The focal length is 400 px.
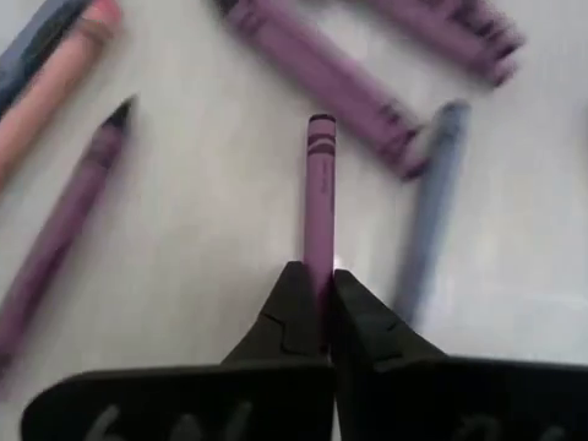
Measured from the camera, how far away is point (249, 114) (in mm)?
126

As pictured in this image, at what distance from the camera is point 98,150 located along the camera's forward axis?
0.11m

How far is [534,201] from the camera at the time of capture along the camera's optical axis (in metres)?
0.14

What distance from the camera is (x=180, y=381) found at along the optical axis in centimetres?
3.4

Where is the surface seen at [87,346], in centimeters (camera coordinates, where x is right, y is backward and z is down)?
(-5.7, -10.6, 3.5)

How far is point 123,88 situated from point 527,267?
5.61 inches

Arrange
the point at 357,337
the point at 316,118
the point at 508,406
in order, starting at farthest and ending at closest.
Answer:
the point at 316,118, the point at 357,337, the point at 508,406

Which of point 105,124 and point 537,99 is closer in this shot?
point 105,124

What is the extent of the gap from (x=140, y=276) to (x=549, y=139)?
14.5cm

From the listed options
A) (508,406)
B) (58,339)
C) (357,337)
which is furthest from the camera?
(58,339)

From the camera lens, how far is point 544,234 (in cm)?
13.5

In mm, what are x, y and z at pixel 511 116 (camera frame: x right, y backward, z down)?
(76, -141, -36)

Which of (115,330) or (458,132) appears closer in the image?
(115,330)

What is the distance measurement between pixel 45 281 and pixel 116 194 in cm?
3.1

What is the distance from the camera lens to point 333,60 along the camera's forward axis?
0.13 metres

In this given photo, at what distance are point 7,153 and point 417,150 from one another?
0.12 meters

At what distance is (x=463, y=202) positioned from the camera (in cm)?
13.3

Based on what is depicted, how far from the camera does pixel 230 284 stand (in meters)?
0.12

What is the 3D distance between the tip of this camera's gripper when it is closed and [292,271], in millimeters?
13

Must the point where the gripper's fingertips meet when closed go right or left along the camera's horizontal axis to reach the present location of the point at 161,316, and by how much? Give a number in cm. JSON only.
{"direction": "left", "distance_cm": 4.4}

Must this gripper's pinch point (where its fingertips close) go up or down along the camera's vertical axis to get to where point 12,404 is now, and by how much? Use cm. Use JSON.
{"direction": "down", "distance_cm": 3.0}

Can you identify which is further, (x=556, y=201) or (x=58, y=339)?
(x=556, y=201)

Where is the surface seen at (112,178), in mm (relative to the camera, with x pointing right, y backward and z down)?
(-55, -116, -13)

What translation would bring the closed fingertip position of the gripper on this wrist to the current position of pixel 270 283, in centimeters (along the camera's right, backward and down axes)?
(-1.3, -0.8, 0.0)

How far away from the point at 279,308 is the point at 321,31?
0.332 ft

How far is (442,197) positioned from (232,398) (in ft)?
0.35

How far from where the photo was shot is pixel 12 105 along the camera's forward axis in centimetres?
11.0
